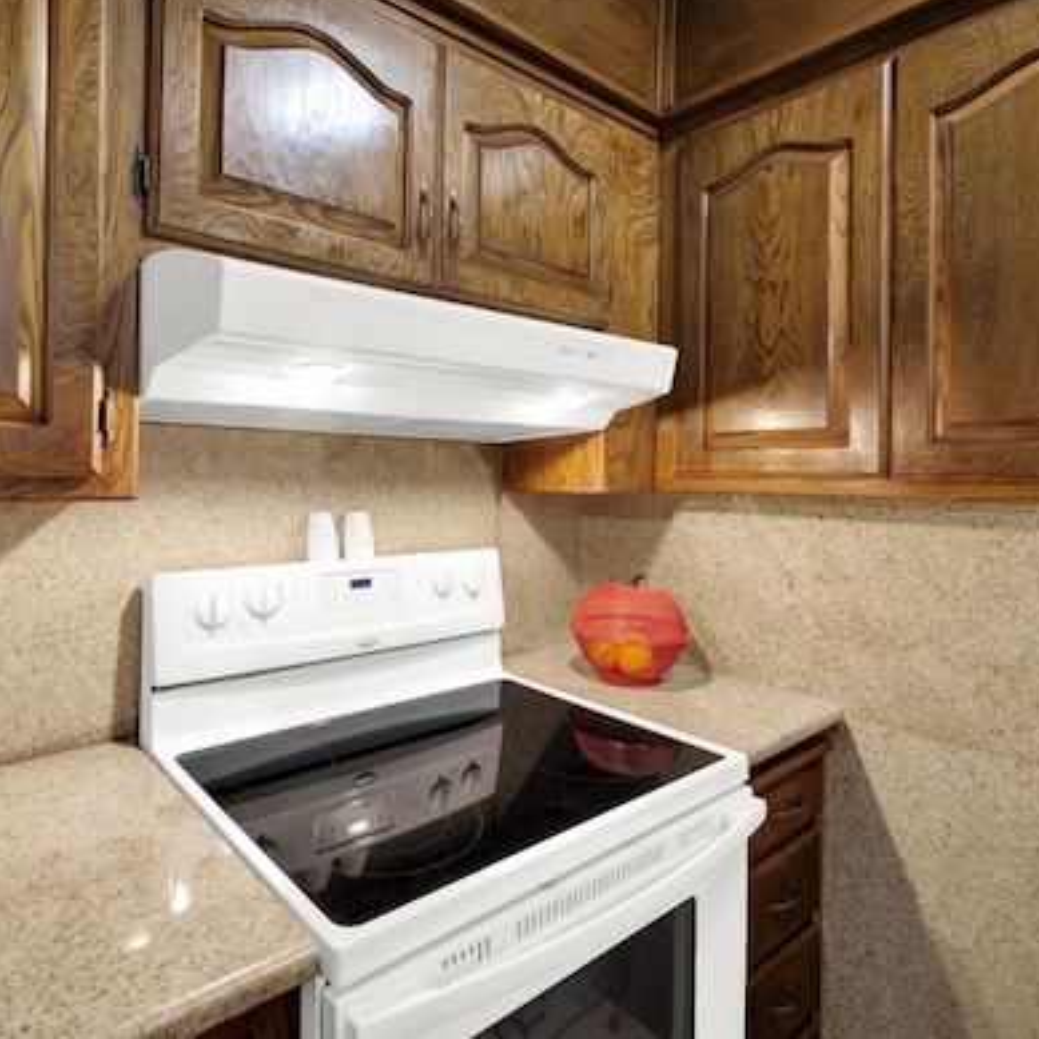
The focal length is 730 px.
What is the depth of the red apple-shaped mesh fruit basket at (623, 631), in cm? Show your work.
Edge pixels: (570, 630), (689, 630)
Actual size ≈ 23.6 cm
Size in the image = 689 - 570 = 119 px
Distance from the camera = focal length * actual size / size in the image = 730 * 23.6 / 119 = 144.8 cm
